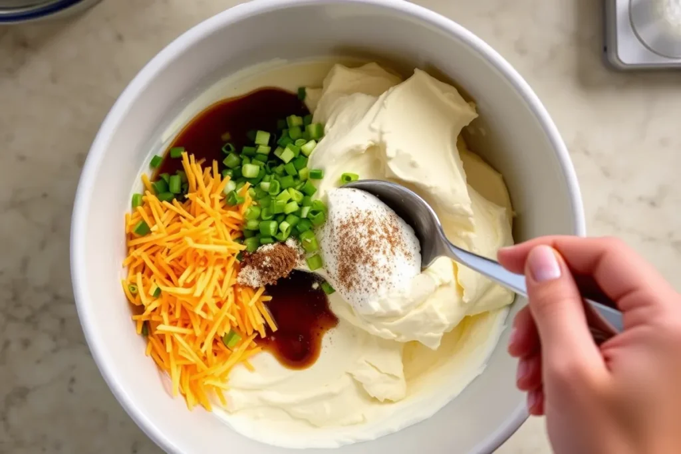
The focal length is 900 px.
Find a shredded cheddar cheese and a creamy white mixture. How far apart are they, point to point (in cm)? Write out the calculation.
Shredded cheddar cheese: pixel (192, 285), depth ≈ 45.7 cm
Creamy white mixture: pixel (406, 314), depth ≈ 46.0 cm
Gap across the image ≈ 10.9 cm
Depth gap = 46.0 - 45.7 = 0.3 cm
Straight-line distance = √(gap across the image² + depth gap²) = √(10.9² + 0.3²) = 10.9 cm
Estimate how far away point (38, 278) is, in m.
0.487
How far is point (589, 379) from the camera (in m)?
0.329
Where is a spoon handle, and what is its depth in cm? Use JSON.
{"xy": [515, 283], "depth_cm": 38.0}
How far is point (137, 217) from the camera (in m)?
0.467
